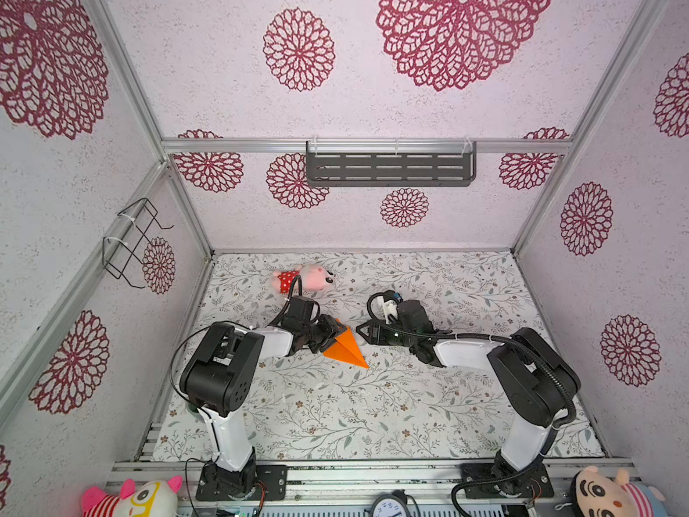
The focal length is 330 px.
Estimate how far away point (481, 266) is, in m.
1.197
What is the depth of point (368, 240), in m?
1.267
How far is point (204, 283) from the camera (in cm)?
117.8
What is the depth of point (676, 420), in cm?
67.8
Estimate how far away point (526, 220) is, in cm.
117.5
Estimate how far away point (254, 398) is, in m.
0.886
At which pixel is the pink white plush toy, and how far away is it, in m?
(152, 498), 0.671 m
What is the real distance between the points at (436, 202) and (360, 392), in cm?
68.2
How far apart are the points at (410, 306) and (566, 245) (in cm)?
62.3
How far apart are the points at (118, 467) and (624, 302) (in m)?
1.302
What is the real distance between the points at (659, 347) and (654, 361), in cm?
3.5
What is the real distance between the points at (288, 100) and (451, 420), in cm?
94.5
